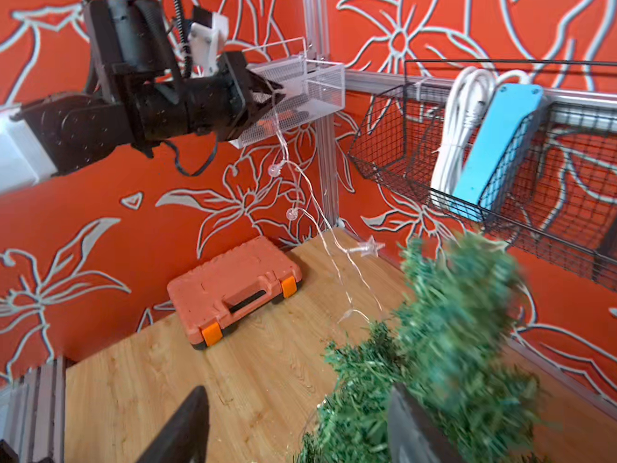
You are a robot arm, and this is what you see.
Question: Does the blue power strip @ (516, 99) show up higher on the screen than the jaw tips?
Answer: Yes.

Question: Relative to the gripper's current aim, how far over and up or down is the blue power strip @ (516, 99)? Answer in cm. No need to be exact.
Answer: Right: 26 cm; up: 4 cm.

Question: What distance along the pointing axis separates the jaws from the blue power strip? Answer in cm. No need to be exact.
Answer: Roughly 34 cm.

